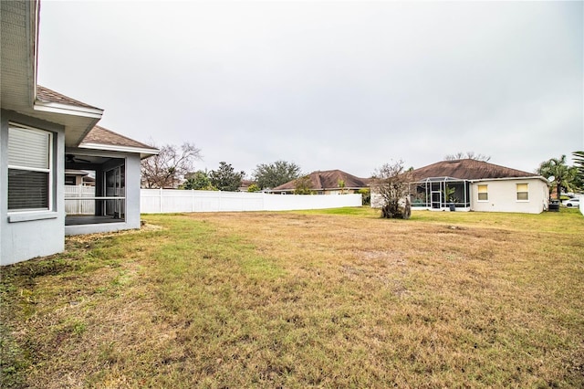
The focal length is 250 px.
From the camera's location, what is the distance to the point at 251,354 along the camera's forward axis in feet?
7.61

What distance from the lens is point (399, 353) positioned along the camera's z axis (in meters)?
2.35

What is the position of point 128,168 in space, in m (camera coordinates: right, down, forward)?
(-5.82, -0.92, 9.06)

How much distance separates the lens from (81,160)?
11109mm

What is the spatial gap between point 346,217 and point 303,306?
42.7ft

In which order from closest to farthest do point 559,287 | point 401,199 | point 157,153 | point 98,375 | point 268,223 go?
point 98,375 < point 559,287 < point 157,153 < point 268,223 < point 401,199

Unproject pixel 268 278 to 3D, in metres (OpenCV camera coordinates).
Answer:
(-0.38, 1.39, 4.20)

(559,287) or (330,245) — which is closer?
(559,287)

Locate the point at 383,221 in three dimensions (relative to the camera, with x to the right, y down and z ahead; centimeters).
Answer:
(492, 144, 1367)

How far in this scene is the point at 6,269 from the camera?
4.21 metres

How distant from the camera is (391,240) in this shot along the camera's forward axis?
7.91 metres

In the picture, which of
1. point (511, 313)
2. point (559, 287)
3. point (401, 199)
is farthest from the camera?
point (401, 199)

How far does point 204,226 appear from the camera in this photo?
9.84m

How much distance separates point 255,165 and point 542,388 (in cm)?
5076

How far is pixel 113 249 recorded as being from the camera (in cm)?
586

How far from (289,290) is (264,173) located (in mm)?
46803

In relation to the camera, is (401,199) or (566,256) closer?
(566,256)

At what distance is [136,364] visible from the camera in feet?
7.19

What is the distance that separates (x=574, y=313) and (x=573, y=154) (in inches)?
358

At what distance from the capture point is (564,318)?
10.0ft

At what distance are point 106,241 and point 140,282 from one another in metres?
3.79

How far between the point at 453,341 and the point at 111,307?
155 inches

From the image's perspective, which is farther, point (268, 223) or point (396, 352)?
point (268, 223)
